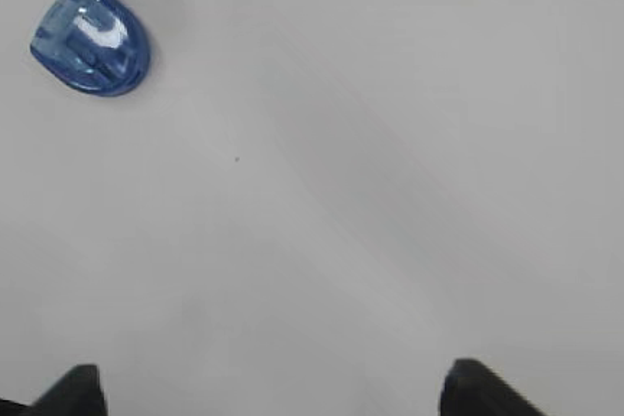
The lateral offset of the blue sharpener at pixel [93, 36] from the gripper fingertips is 6.1 cm left.
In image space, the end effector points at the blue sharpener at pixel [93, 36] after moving up.
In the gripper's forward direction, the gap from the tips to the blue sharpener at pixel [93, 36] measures 17.1 cm.
